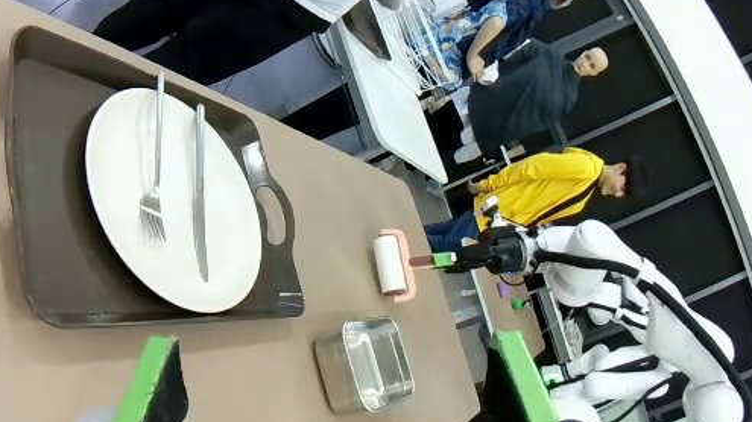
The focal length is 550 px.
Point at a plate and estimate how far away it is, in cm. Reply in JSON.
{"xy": [122, 126], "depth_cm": 52.9}
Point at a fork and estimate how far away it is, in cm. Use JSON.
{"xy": [152, 220], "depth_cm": 52.7}
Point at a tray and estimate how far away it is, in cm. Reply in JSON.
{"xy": [78, 284], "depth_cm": 43.4}
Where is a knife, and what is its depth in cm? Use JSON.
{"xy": [199, 110], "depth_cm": 64.1}
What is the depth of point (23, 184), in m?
0.419
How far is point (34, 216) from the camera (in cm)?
41.8
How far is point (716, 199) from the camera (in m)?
3.180
